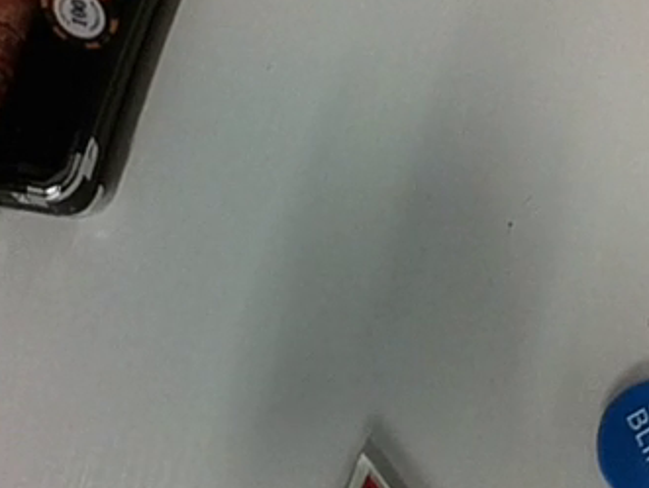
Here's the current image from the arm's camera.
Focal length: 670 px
Please report the distance between the lens and the spot at (397, 132).
10.7 inches
Who is nearer to the camera, the spot at (208, 106) or the spot at (604, 453)?
The spot at (604, 453)
For this image, determine the depth of the spot at (326, 181).
10.6 inches
